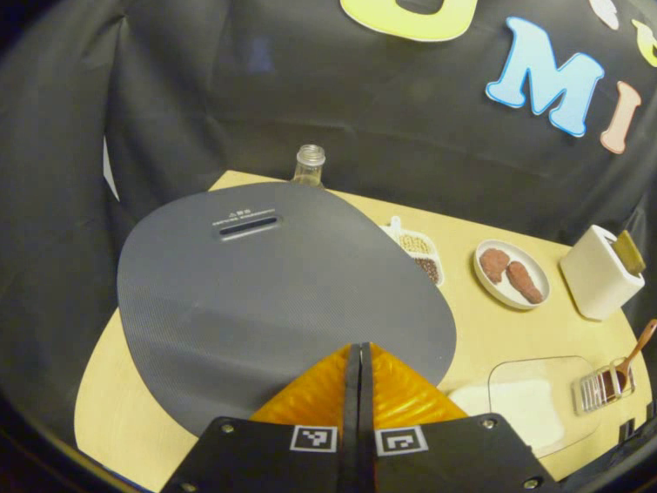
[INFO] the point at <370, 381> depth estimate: 11.5 centimetres
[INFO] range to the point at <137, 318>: 15.5 centimetres
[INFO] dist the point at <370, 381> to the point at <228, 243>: 16.1 centimetres
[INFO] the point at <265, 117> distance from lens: 56.9 centimetres
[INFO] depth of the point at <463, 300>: 49.0 centimetres
